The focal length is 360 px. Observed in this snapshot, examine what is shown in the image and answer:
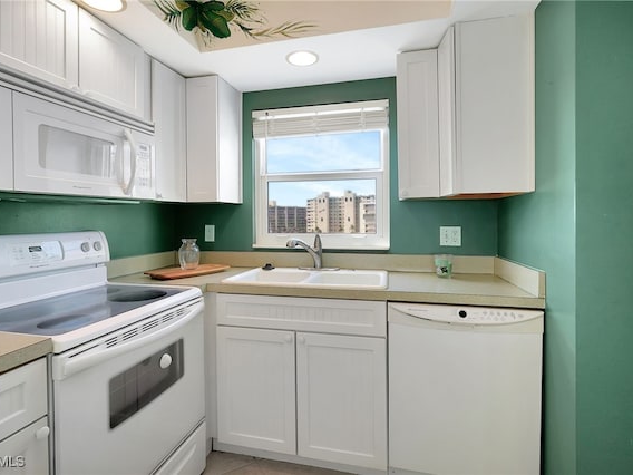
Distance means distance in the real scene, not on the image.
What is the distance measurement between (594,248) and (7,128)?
6.22ft

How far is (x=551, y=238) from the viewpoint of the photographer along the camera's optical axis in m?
1.40

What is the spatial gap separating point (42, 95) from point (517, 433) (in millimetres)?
2166

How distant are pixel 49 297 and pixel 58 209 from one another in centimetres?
43

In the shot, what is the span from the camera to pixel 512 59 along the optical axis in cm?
161

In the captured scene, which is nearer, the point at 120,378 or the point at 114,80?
the point at 120,378

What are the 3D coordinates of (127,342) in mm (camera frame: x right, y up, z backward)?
(-634, -353, -1192)

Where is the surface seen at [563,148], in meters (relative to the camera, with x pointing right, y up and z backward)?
(0.87, 0.31, -1.31)

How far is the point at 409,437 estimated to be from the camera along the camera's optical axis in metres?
1.61

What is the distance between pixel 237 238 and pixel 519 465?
1930 millimetres

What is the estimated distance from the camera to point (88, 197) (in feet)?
4.74

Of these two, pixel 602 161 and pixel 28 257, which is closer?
pixel 602 161

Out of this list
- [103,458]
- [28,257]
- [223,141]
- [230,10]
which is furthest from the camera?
[223,141]

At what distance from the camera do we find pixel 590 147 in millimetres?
1201

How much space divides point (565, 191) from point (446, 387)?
0.90m

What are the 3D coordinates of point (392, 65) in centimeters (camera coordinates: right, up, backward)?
(43, 97, -206)

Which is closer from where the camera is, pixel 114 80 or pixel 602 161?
pixel 602 161

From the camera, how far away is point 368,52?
1.90m

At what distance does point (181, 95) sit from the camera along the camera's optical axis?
6.99ft

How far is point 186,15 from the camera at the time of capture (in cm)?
172

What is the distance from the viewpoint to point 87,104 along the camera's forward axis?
4.38 ft

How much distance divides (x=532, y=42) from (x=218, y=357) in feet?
6.68

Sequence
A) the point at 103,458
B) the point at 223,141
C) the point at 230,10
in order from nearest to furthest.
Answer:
the point at 103,458, the point at 230,10, the point at 223,141
